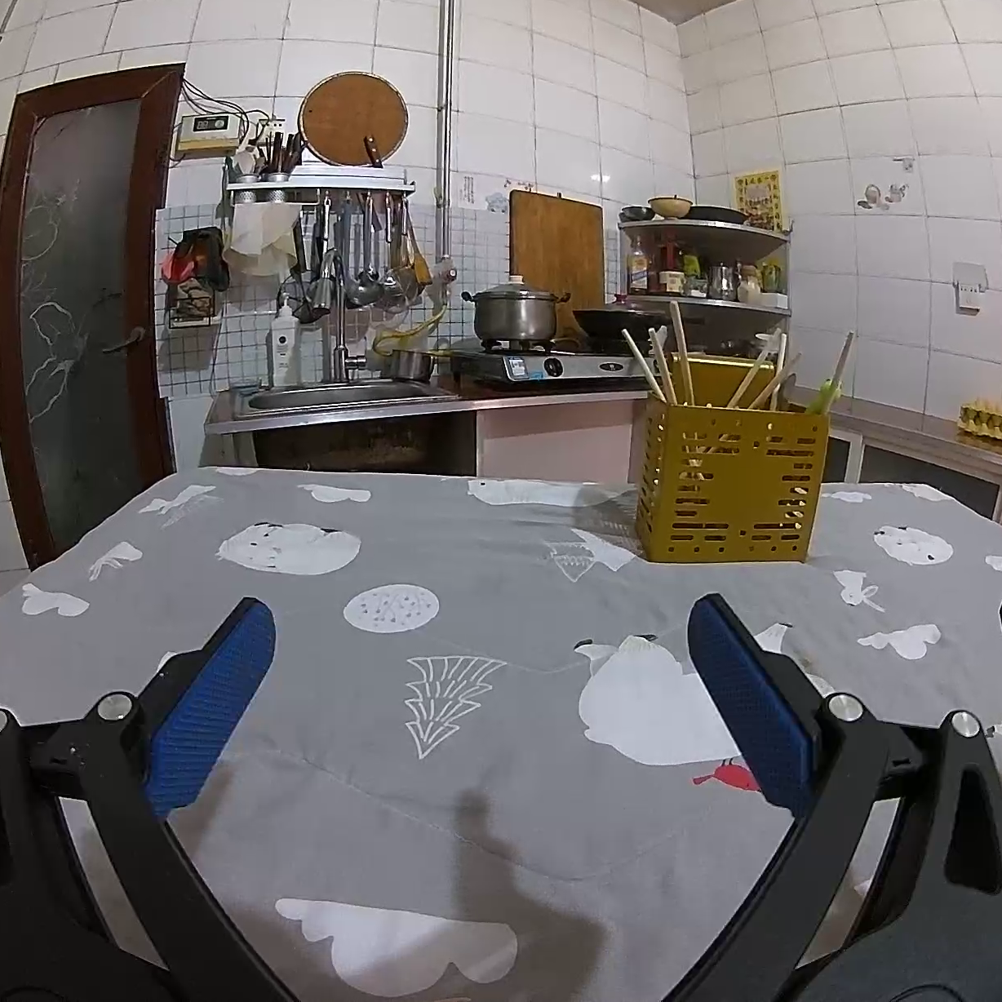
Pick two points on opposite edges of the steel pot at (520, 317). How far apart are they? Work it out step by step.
Real size ≈ 24.2 cm
Edge pixels: (474, 311), (557, 309)
Size in the image = √((557 - 474)² + (311 - 309)²) = 83 px
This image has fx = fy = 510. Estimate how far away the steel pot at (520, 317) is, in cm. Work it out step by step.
Depth = focal length × real size / size in the image = 510 × 24.2 / 83 = 148.7 cm
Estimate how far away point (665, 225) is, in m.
1.796
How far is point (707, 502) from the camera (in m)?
0.373
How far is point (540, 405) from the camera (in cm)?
130.3
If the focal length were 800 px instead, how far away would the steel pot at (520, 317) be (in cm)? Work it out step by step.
Depth = focal length × real size / size in the image = 800 × 24.2 / 83 = 233.3 cm
